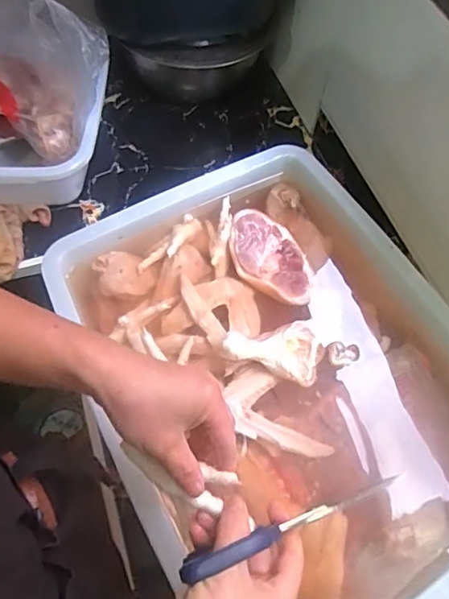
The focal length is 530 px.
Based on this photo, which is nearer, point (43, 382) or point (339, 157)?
point (43, 382)

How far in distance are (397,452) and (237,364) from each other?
19.0 centimetres

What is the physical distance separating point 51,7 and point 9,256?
33.7 centimetres

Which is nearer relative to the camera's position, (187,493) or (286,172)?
(187,493)

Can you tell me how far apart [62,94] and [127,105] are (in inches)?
6.07

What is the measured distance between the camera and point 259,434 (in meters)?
0.591

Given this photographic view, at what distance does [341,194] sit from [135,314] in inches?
11.95

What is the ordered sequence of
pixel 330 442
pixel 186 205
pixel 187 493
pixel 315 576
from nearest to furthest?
pixel 187 493
pixel 315 576
pixel 330 442
pixel 186 205

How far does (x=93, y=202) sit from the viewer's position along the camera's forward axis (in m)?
0.813

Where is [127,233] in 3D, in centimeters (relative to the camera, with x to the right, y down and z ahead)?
(-12.0, -8.5, 65.4)

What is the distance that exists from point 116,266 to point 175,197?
4.44 inches

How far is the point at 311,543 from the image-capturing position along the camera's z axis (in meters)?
0.562

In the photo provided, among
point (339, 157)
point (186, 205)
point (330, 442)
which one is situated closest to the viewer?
point (330, 442)

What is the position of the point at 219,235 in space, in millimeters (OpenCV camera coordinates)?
(-7, -85, 671)

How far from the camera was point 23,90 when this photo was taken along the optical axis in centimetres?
75.6

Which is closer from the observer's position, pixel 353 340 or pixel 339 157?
pixel 353 340

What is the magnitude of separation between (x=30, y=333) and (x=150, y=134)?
566mm

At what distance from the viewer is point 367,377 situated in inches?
24.53

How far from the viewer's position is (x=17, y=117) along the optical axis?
73.9 cm

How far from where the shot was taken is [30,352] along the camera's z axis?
39.4cm

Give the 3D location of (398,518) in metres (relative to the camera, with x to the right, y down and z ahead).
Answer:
(0.170, 0.206, 0.570)

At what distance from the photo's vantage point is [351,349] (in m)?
0.623

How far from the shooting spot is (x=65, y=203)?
30.99 inches
